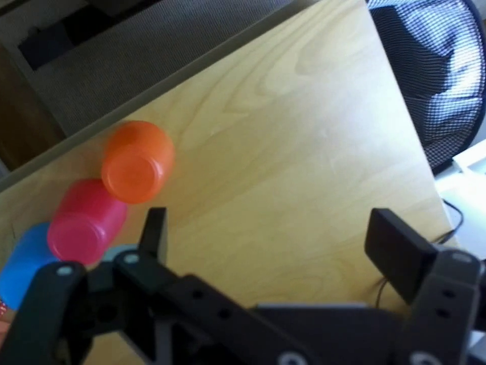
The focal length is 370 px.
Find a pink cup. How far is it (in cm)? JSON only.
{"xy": [90, 214], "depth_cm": 35.8}
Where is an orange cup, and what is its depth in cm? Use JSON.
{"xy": [139, 150], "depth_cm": 33.0}
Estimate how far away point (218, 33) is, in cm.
109.3
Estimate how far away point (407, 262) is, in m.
0.130
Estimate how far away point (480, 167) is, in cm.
69.4
